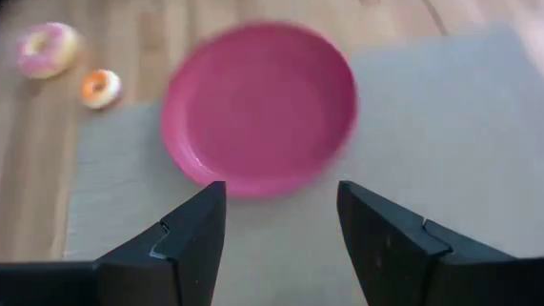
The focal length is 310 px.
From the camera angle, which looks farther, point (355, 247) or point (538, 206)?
point (538, 206)

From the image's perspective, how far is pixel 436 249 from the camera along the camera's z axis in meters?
0.063

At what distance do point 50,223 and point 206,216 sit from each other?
32.3 cm

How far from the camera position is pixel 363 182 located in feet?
0.942

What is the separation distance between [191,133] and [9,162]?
229 millimetres

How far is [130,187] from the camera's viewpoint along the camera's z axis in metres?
0.315

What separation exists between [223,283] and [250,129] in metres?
0.148

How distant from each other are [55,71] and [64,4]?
140mm

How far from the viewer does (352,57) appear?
0.341 meters

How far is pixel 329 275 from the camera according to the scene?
0.261 metres

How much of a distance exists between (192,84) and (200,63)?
26mm

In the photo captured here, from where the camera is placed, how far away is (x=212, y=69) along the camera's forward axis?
343 millimetres

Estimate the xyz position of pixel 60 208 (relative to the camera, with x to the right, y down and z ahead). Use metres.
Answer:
(-0.224, 0.059, 0.317)

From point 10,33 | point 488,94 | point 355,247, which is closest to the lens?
point 355,247

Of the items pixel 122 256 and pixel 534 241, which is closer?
pixel 122 256

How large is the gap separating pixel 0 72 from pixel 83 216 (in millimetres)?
272

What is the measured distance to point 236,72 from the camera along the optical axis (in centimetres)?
34.3

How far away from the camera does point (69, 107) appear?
36.8 cm

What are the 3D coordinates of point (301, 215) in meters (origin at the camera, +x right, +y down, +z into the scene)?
(0.026, 0.057, 0.283)

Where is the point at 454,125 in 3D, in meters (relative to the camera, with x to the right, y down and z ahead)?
(0.172, -0.026, 0.296)

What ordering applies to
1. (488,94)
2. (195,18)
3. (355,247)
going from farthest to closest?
(195,18) → (488,94) → (355,247)

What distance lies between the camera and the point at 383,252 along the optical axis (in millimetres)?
78

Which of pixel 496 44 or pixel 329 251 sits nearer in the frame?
pixel 329 251
